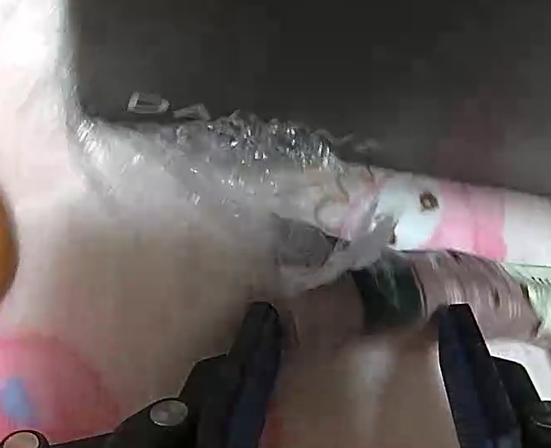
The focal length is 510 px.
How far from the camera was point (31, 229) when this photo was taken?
10.9 centimetres

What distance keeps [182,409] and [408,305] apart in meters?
0.069

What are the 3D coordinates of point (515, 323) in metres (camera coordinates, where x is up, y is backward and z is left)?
(-0.032, -0.142, -0.073)

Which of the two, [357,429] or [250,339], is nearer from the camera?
[250,339]

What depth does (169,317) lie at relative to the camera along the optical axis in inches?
4.46

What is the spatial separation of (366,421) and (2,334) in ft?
0.308

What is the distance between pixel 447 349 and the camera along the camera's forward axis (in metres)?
0.106

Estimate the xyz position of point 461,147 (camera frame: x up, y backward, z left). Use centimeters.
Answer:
(2.0, -12.6, -4.9)

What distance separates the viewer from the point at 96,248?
0.113 metres

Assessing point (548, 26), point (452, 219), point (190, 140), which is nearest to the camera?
point (548, 26)

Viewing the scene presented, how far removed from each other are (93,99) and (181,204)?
0.108 feet

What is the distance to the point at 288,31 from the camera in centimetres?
7.2

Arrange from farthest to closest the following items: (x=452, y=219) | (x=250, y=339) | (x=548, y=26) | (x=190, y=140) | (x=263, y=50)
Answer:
(x=452, y=219)
(x=190, y=140)
(x=250, y=339)
(x=263, y=50)
(x=548, y=26)

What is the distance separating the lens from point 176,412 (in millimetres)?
83

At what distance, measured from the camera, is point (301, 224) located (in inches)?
5.25

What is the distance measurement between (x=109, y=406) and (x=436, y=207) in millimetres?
117

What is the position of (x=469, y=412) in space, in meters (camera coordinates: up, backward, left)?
(-0.036, -0.085, -0.035)

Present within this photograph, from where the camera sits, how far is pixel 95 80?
0.325 feet

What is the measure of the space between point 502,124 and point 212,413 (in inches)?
3.38

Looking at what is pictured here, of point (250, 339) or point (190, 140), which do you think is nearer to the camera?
point (250, 339)

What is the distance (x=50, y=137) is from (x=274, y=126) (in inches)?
2.22

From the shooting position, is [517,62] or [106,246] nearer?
[517,62]

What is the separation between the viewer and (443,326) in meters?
0.111
